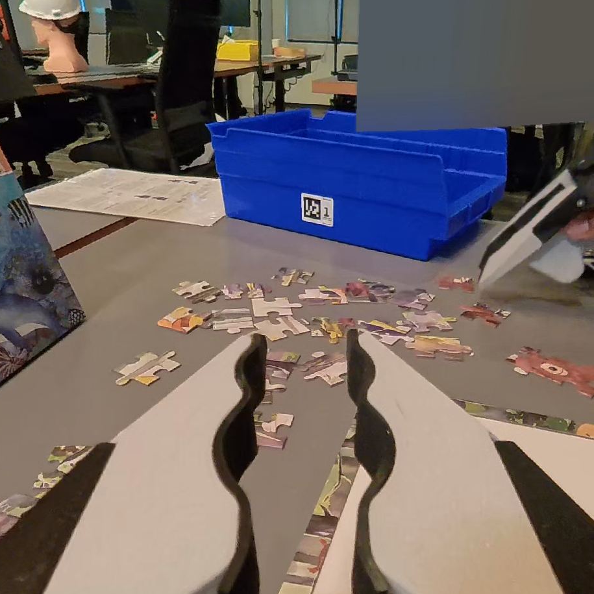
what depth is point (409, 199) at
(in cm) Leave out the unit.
52.5
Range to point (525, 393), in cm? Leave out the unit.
33.1
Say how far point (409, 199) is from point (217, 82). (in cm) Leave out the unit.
405.5
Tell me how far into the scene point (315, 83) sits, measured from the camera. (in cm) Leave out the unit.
185.3
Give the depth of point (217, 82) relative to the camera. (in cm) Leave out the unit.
426.3
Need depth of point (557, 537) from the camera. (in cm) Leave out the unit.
7.0
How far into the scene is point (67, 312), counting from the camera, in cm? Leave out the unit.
40.0
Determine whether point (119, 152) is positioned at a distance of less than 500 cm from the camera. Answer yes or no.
Yes.
